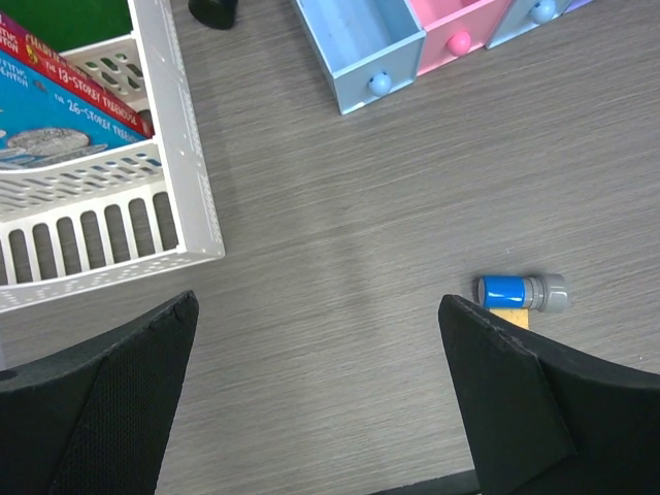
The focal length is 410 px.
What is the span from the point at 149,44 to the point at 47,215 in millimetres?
189

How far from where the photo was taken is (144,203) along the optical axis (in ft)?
1.223

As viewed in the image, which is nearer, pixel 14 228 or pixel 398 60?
pixel 398 60

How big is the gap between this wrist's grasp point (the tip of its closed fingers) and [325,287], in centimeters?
21.2

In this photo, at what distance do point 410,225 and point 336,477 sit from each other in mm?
231

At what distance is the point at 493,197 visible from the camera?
1.177ft

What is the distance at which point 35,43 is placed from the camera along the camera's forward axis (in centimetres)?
24.1

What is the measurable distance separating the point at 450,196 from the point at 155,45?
274 millimetres

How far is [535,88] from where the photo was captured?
1.191ft

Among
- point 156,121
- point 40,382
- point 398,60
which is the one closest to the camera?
point 40,382

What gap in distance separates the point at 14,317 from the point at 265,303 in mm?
236

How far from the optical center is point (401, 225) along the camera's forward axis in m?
0.361

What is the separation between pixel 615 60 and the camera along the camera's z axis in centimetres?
36.1

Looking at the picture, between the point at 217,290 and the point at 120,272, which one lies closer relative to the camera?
the point at 120,272

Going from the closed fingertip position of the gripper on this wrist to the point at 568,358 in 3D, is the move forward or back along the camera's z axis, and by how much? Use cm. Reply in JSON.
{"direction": "back", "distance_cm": 6.4}

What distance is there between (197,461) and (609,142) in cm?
46.4

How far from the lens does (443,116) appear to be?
0.366 metres

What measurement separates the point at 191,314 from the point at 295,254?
0.224 m

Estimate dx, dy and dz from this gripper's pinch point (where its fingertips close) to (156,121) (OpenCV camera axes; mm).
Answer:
(-121, -109, 136)

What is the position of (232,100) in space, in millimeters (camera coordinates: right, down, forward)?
(-92, -139, 376)

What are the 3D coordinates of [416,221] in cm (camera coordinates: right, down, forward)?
(7.6, -2.5, 36.1)

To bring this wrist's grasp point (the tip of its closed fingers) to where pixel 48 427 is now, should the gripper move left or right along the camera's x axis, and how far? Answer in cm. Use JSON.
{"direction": "left", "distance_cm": 4.4}

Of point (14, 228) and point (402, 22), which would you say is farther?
point (14, 228)

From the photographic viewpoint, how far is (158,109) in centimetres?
29.0

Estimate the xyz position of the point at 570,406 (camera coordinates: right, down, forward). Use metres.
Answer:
(0.043, 0.028, 0.072)

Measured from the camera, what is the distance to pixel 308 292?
1.186ft

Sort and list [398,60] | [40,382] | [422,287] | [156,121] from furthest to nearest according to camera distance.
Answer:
1. [422,287]
2. [398,60]
3. [156,121]
4. [40,382]
